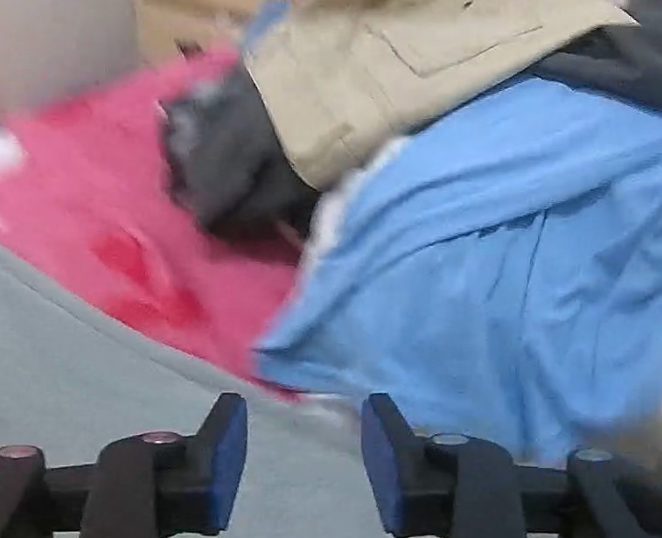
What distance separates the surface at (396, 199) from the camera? Around 0.391 m.
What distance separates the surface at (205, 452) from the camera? Around 0.095 m.
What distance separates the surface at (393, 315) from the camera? Around 0.360 m.
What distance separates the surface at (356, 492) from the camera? Around 0.363 m.
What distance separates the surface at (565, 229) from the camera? Around 0.347 m.
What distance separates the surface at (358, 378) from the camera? Around 0.355 m.
